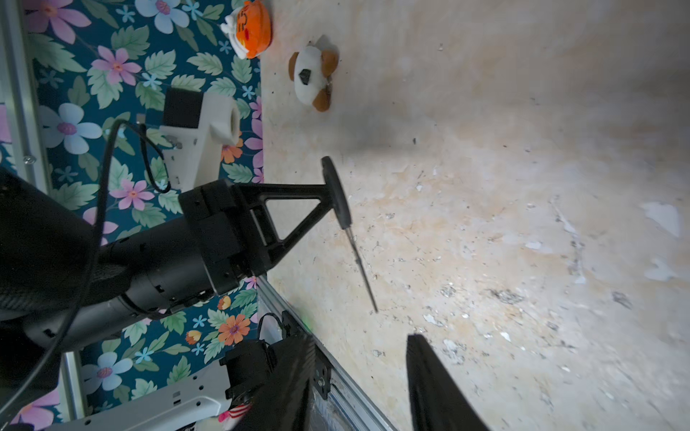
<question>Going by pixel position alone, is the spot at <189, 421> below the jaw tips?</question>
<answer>Yes.</answer>
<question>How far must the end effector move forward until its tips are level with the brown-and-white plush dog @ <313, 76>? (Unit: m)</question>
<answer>0.317 m.</answer>
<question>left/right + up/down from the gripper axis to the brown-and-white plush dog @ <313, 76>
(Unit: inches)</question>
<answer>Left: 2.4 in and up: 3.7 in.</answer>
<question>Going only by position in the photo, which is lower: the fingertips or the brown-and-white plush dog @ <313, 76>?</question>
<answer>The fingertips.</answer>
